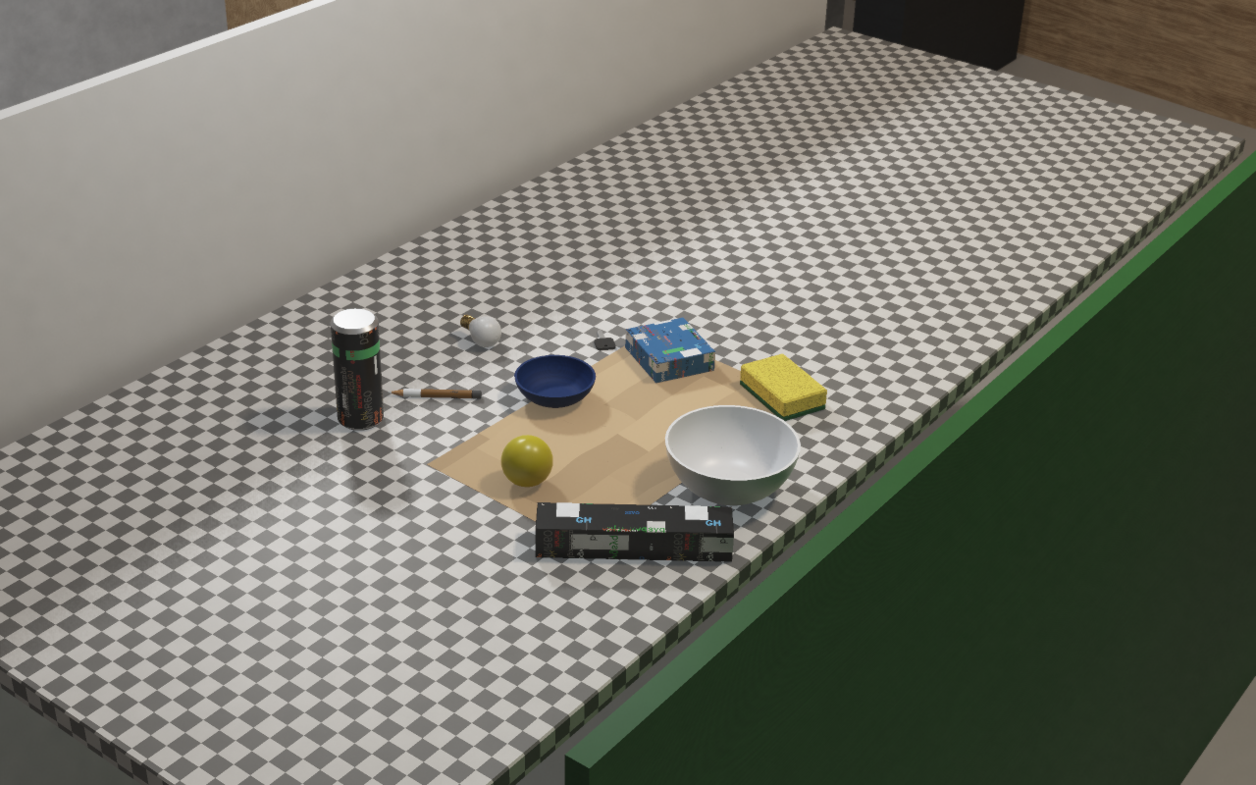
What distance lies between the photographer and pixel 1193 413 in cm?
205.8

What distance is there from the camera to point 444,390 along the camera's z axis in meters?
2.050

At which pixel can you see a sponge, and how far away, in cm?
(783, 387), 204.0 cm

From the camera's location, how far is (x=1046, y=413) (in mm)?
1609

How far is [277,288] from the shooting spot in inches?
88.48

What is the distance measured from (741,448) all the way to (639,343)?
238mm

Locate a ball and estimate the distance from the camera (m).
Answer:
[527,460], 1.867 m

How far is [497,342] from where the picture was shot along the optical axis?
216.5 centimetres

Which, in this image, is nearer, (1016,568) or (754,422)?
(1016,568)

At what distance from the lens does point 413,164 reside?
2380 millimetres

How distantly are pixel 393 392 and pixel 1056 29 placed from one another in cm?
397.3

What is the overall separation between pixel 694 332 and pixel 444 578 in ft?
1.745

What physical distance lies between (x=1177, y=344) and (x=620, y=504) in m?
0.632

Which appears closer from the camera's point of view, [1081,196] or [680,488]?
[680,488]

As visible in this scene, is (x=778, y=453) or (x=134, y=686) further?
(x=778, y=453)

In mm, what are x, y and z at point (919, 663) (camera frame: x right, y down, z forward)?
(262, 243, 1562)

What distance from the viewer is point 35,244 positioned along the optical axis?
191.5 cm

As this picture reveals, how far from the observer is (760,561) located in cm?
182.3

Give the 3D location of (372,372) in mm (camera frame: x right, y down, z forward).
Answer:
(-287, -23, 1954)
